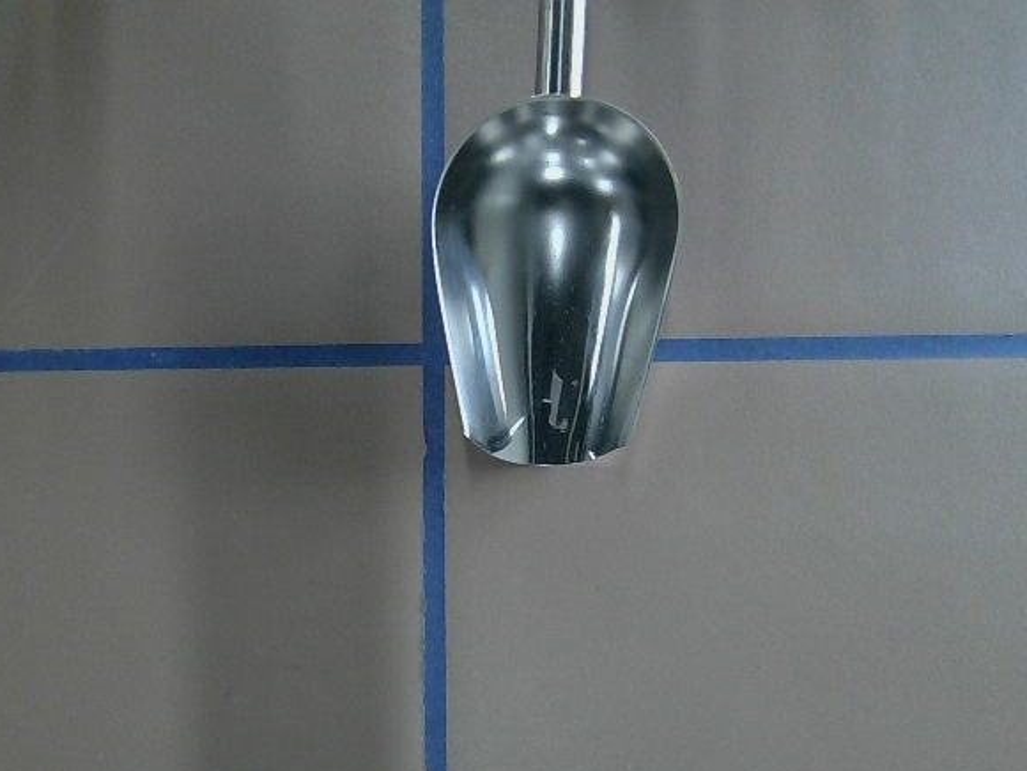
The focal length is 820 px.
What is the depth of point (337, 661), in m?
0.36
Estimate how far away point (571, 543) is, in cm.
35.9
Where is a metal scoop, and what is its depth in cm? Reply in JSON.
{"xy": [556, 217], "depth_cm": 32.7}
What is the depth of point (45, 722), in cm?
37.0
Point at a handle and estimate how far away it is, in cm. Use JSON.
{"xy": [572, 34], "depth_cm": 31.1}
